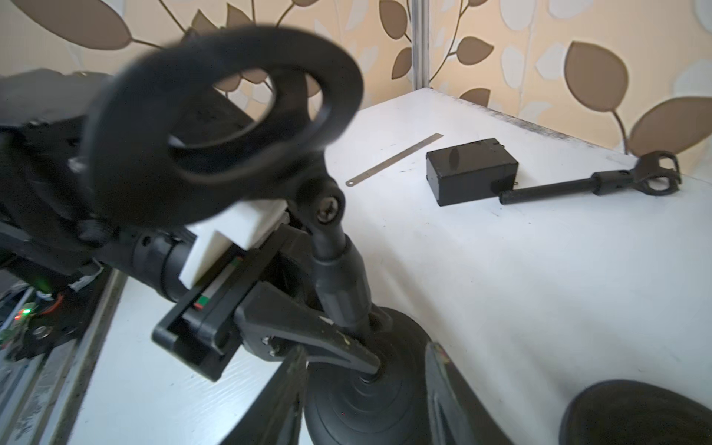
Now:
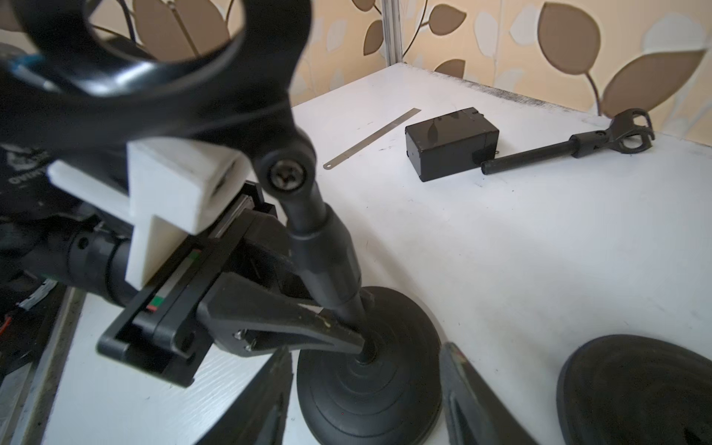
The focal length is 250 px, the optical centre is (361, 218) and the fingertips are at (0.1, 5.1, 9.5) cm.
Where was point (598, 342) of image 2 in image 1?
[607, 386]
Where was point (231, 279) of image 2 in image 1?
[266, 288]
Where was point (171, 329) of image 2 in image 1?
[213, 327]
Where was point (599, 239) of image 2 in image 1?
[615, 279]
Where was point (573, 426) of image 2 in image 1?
out of view
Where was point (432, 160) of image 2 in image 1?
[451, 187]
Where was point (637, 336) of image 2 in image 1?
[648, 385]
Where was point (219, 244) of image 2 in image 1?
[258, 254]
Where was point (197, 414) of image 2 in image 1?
[214, 405]
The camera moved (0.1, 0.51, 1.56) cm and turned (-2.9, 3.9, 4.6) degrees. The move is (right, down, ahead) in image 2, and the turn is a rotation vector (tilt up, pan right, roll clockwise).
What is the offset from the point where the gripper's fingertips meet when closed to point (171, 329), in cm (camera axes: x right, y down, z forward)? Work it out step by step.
Same point in image 1: (213, 327)
Lens distortion: small
With the camera's turn undone = (213, 327) rotated by (2.9, -3.9, -4.6) degrees = (202, 329)
Shift in x = 202 − 171 = 31 px
Pixels from centre = 202 − 361 = -159 px
Depth = (focal length × move right − pixels from centre × move ahead) / shift = (250 × 0.1 − (-159) × 1.56) / 31 = (25 − (-248.04)) / 31 = 273.04 / 31 = 8.8 cm
Right of the camera ≈ -6.7 cm
Down from the camera ≈ 3.7 cm
Offset = (right, down, depth) − fingertips = (-6.7, 3.7, 8.8) − (0.1, 5.1, 9.5) = (-6.8, -1.4, -0.7) cm
Is that point where the fingertips would close? no
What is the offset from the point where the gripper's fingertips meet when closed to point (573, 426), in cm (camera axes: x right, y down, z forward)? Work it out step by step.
Same point in image 1: out of view, so can't triangulate
Estimated depth ≈ 14.3 cm
Right of the camera ≈ 12.2 cm
Down from the camera ≈ 11.2 cm
Offset = (right, down, depth) − fingertips = (12.2, 11.2, 14.3) − (0.1, 5.1, 9.5) = (12.1, 6.1, 4.8) cm
Is that point where the fingertips would close? no
